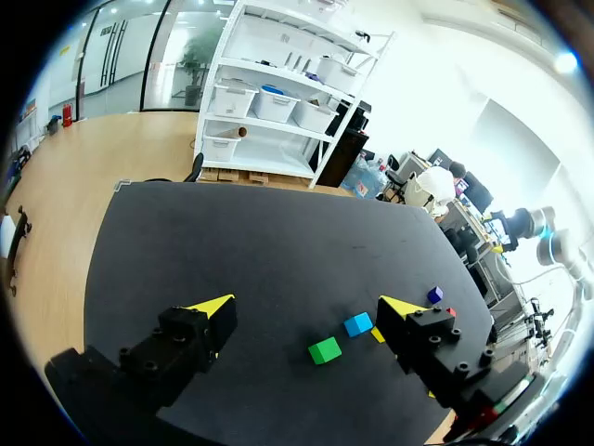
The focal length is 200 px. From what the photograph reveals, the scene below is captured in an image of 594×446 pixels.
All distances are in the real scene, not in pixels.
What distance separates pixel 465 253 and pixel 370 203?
212.4cm

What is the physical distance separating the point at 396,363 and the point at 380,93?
253.0cm

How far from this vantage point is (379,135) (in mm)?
2283

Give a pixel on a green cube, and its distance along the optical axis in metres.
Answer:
[325,349], 0.229 metres

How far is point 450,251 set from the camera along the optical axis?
2.297 ft

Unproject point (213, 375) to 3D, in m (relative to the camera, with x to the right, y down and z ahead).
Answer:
(-0.116, 0.185, 0.171)

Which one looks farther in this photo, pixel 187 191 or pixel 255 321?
pixel 187 191

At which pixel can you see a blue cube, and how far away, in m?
(359, 323), 0.276 m

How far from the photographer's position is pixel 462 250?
1846 millimetres

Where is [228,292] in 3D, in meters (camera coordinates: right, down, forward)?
(-0.114, 0.096, 0.263)

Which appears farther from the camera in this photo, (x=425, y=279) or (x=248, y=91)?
(x=248, y=91)

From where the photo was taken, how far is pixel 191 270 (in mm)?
257

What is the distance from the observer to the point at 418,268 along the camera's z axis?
0.495 m

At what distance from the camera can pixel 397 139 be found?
2406 millimetres

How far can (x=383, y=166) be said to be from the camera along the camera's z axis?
7.031ft

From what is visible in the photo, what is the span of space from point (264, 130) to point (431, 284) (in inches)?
73.16

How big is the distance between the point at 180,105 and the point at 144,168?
1.337 meters

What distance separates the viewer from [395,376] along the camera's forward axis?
0.248 metres

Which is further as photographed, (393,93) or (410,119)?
(410,119)
